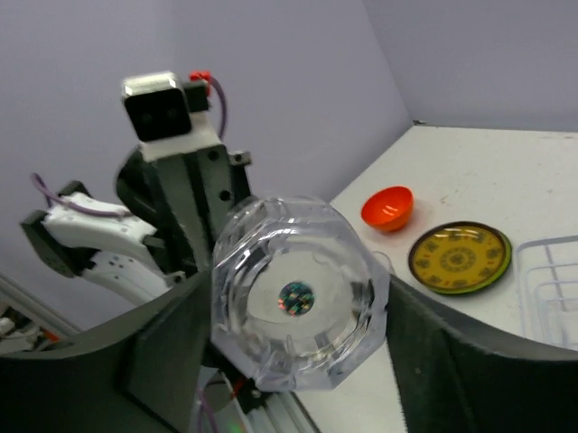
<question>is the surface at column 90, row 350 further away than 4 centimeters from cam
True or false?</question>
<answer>True</answer>
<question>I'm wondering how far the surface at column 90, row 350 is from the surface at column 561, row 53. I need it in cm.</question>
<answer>80.9 centimeters</answer>
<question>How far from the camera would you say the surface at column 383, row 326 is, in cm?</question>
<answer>12.7 centimeters</answer>
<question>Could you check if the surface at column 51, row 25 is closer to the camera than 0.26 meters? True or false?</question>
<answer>False</answer>
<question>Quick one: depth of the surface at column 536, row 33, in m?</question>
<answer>0.623 meters</answer>
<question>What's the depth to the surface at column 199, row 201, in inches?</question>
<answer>9.6 inches</answer>
